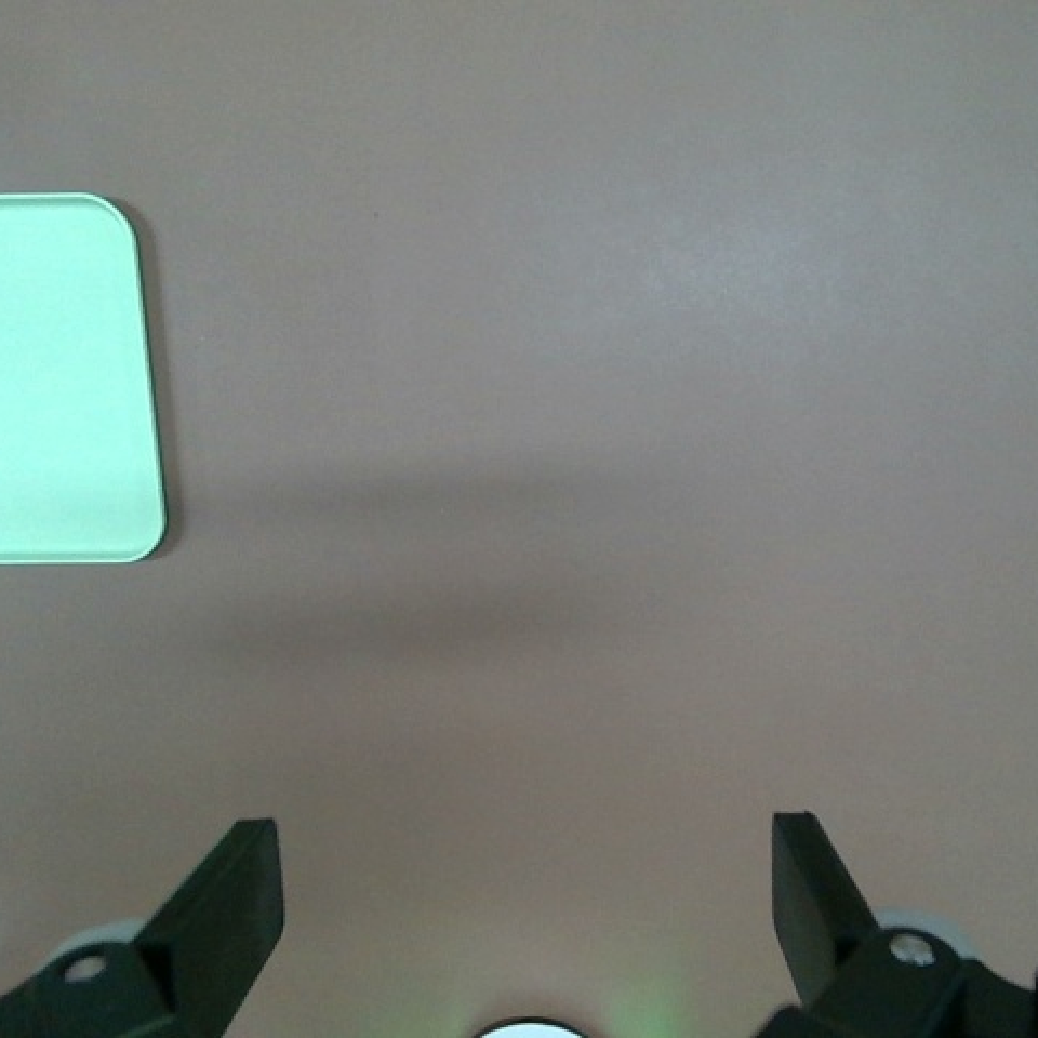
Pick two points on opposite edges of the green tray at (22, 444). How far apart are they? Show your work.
Actual size ~ 26.9 cm
Edge pixels: (24, 195), (24, 561)
Apparent size = 561 - 195 = 366 px
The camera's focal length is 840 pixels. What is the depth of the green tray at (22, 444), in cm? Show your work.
Depth = focal length * actual size / apparent size = 840 * 26.9 / 366 = 61.7 cm
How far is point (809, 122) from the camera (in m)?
0.564
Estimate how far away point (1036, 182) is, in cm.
56.8
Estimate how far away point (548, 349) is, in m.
0.601
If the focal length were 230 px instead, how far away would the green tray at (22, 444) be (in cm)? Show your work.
Depth = focal length * actual size / apparent size = 230 * 26.9 / 366 = 16.9 cm
